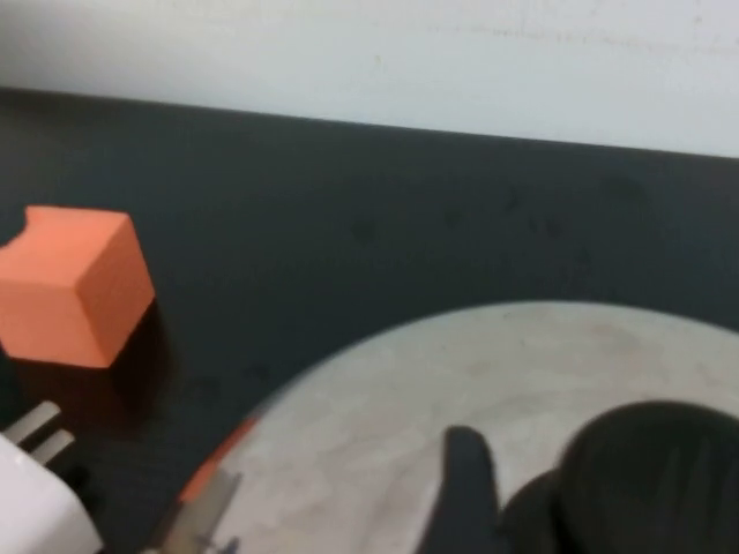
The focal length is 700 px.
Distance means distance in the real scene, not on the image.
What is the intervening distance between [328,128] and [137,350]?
155mm

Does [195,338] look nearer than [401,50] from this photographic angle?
Yes

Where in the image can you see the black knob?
(658, 473)

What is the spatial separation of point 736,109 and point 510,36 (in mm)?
94

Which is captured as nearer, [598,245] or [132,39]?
[598,245]

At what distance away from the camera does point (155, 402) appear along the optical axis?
0.20 meters

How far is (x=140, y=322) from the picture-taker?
0.756ft

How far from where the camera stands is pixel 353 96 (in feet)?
1.07

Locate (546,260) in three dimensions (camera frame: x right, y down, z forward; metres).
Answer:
(0.065, -0.011, 0.253)

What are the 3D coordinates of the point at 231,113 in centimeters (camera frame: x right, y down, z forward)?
(-6.7, -8.8, 34.5)

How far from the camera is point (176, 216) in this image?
0.28 meters

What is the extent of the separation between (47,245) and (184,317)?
0.05 meters

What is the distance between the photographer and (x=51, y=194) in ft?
0.95

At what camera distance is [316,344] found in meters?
0.22

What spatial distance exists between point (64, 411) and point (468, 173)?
182 millimetres

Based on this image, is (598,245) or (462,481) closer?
(462,481)

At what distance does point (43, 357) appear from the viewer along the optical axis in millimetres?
216

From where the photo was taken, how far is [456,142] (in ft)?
1.04
